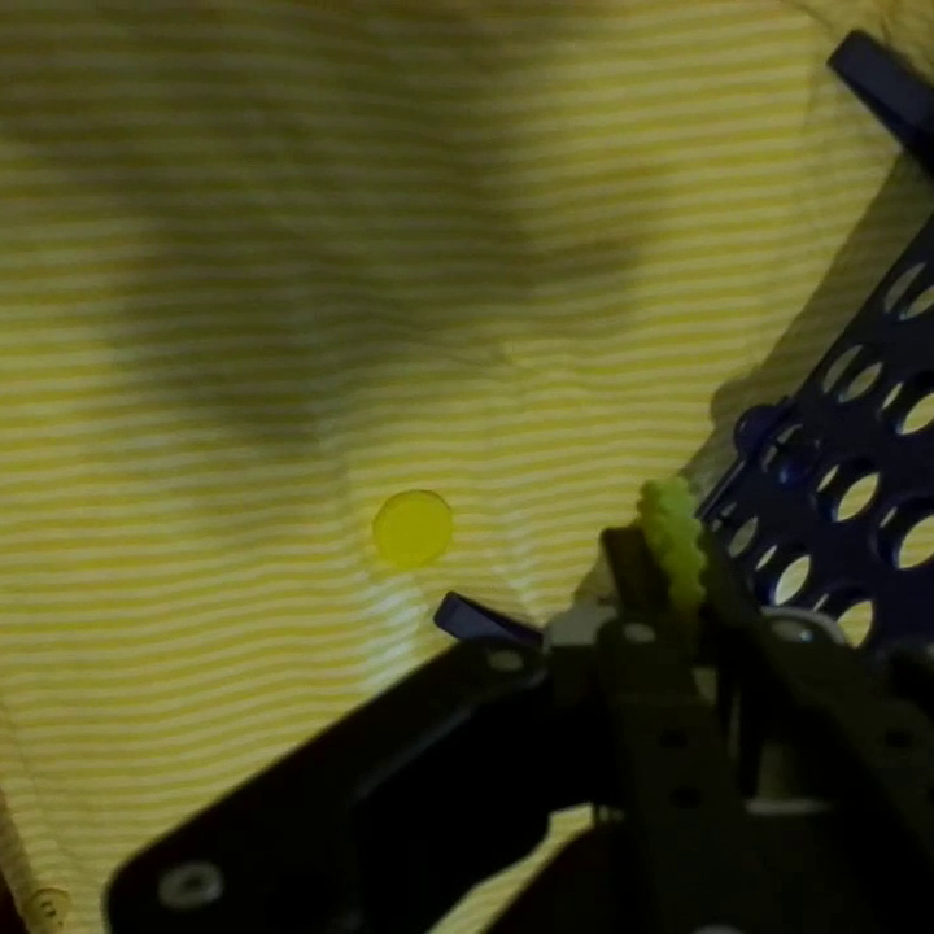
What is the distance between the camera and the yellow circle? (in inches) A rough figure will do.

~15 inches.

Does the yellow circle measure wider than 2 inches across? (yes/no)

No.

